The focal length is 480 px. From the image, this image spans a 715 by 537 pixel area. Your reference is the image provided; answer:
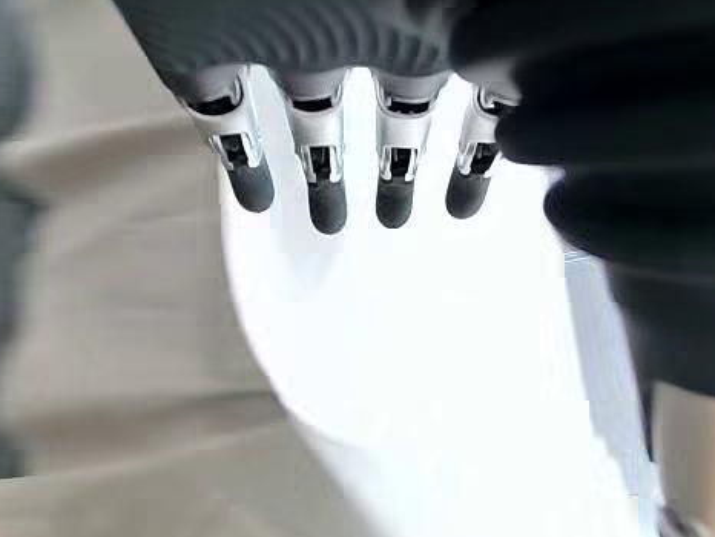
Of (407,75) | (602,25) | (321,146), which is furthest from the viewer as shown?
(321,146)

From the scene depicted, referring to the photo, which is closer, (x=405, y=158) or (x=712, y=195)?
(x=712, y=195)

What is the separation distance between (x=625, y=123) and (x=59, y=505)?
37.2 centimetres

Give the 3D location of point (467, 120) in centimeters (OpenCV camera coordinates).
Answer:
(3.0, -4.1, 13.7)

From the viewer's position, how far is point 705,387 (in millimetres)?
60

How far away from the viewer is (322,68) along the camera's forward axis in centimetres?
8.1

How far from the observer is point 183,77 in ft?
0.30

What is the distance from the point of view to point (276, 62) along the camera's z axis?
3.13 inches

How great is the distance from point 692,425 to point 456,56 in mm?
58

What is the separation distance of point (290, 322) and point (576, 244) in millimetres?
177

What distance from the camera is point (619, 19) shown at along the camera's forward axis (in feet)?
0.16

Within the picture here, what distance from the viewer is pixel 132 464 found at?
30.1cm

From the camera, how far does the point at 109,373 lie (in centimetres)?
31.6

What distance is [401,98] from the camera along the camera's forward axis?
0.12 meters

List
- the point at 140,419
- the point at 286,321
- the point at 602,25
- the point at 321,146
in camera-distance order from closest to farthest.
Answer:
the point at 602,25
the point at 321,146
the point at 286,321
the point at 140,419

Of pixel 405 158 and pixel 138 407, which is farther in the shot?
pixel 138 407

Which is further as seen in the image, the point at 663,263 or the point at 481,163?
the point at 481,163

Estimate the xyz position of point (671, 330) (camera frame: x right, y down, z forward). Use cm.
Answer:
(4.0, 0.8, 6.1)

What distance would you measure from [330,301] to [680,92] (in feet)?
0.65

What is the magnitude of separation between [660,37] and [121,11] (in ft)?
0.23

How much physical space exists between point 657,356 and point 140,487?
1.052 feet

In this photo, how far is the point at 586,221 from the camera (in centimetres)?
6.6

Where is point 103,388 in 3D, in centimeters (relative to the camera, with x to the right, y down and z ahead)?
(-16.9, 8.0, 31.4)
